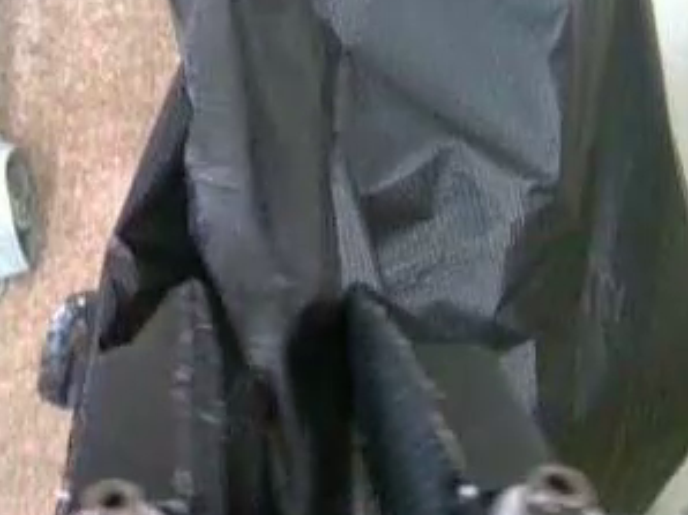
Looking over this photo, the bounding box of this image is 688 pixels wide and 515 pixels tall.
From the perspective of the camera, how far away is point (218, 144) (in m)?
0.123

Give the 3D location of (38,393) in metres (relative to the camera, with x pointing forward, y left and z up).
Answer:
(0.493, 0.214, -0.071)

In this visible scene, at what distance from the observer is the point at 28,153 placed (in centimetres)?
55.4

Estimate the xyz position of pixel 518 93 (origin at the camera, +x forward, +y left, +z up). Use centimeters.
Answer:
(15.3, -3.2, 2.3)

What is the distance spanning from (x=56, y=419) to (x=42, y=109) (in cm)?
19.2

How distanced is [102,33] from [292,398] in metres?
0.514

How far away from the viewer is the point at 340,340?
11.8cm

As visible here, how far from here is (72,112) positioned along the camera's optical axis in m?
0.554

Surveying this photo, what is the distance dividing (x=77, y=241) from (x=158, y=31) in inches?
5.24

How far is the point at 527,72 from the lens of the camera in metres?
0.154

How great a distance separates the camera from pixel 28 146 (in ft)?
1.823

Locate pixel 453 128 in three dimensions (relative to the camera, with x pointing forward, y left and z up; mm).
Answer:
(152, -20, 18)

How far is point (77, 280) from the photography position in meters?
0.510

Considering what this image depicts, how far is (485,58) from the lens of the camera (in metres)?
0.155

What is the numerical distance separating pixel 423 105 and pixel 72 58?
48.4cm

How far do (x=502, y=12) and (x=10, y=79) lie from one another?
1.720 ft

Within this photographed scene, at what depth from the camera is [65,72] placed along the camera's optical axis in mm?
567
